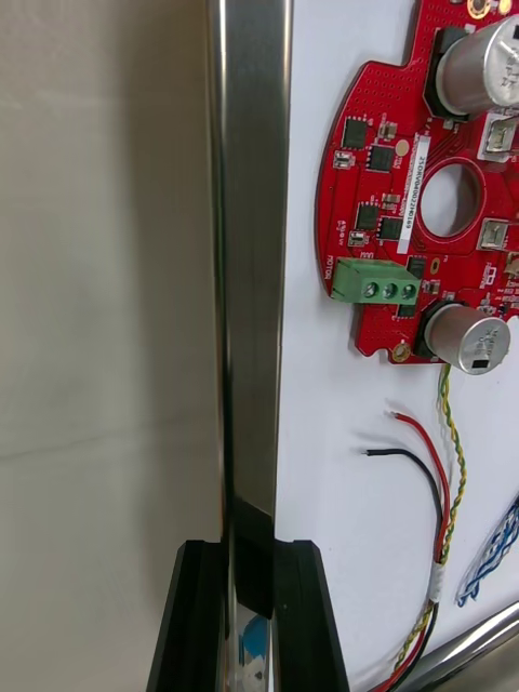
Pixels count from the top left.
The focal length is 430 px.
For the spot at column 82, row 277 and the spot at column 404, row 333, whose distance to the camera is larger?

spot at column 404, row 333

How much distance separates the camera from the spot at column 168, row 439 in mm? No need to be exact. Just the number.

163

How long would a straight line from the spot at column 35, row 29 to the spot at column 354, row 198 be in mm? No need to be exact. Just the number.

108

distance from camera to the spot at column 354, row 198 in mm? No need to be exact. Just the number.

157

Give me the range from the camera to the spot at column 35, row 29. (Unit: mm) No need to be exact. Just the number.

106

